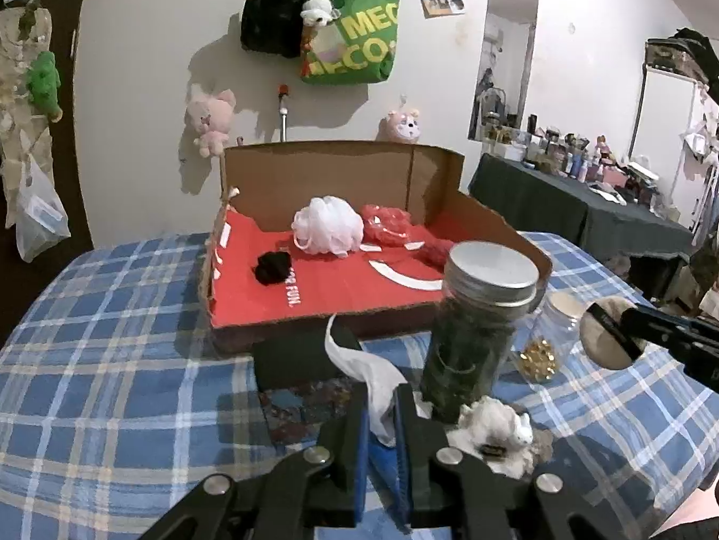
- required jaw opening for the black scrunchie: 4.6 centimeters
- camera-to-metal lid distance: 17.9 centimeters
